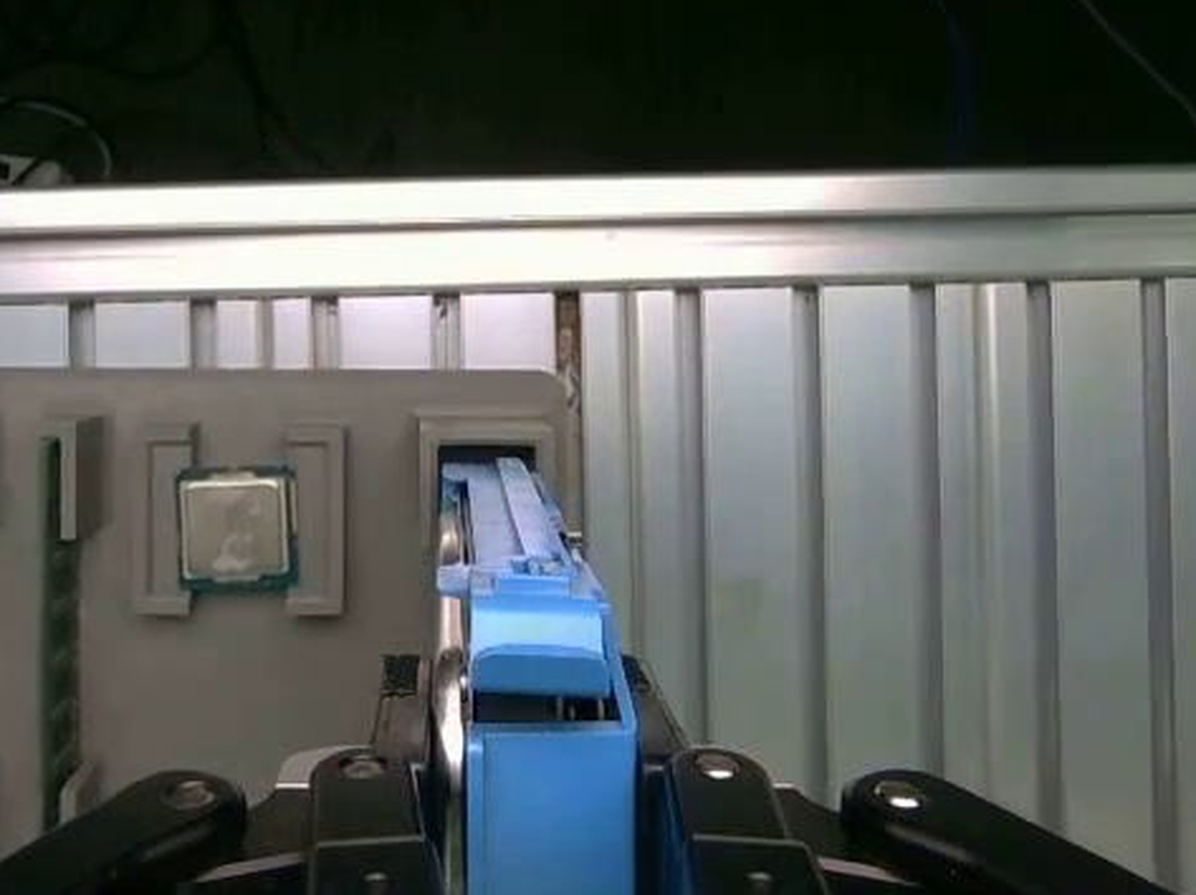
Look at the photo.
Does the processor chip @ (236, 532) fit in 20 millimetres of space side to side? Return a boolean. False
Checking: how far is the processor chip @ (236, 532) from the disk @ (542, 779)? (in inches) 7.9 inches.
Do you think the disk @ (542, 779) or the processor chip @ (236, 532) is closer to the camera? The disk.
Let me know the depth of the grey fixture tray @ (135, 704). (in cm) 31.8 centimetres.
